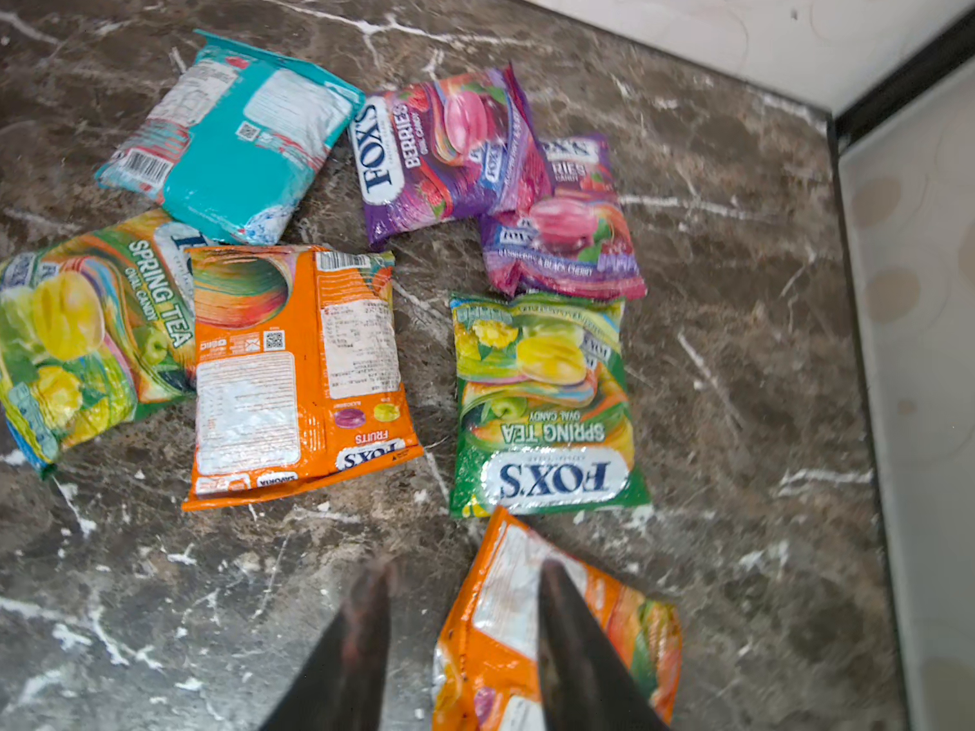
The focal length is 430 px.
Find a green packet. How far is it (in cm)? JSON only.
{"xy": [548, 442], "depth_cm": 28.4}
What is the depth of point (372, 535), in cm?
27.7
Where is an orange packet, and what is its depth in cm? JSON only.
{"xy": [303, 404], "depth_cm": 25.5}
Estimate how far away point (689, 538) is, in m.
0.32
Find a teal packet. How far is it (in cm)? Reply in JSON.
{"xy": [225, 155], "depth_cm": 29.5}
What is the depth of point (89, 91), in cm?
32.9
